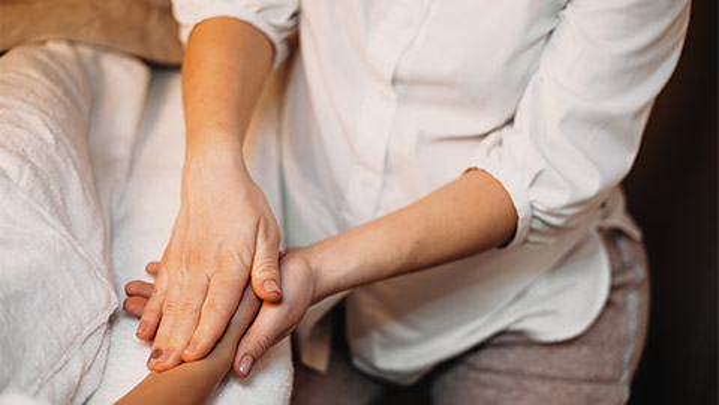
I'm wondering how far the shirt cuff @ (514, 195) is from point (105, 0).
It's about 1.7 ft.
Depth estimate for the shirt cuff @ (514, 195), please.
4.0 ft or so.
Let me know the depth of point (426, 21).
Close to 4.0 ft.
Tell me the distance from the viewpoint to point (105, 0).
Maybe 4.3 ft.
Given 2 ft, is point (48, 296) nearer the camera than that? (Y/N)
N.
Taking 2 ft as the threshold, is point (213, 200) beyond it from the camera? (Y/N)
Y.
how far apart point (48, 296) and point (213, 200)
I get 0.7 ft.
